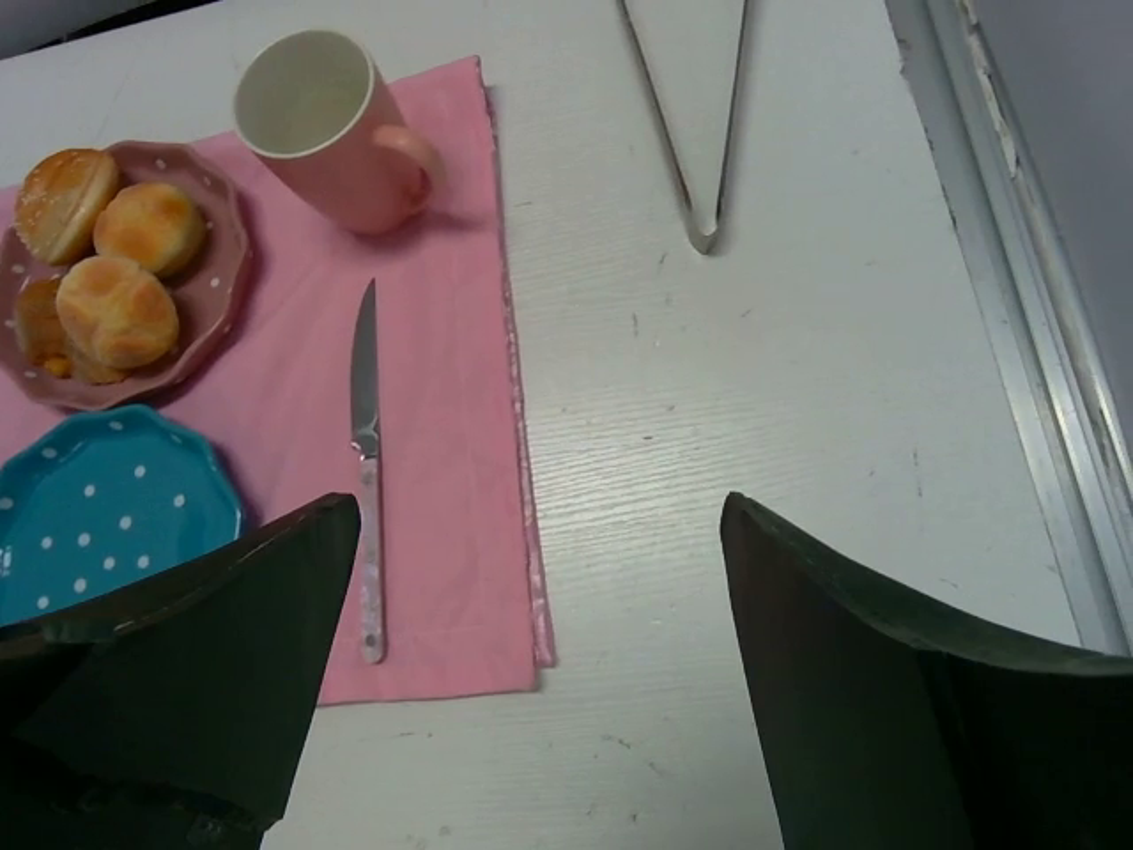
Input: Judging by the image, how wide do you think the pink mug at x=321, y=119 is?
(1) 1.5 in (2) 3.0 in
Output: 2
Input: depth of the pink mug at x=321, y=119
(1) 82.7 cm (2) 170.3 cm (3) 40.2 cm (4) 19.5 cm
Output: 3
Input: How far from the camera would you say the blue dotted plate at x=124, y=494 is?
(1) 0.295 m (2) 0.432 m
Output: 2
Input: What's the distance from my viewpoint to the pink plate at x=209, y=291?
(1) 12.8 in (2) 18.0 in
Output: 2
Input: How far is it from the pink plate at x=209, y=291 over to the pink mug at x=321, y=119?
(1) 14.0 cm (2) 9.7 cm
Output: 1
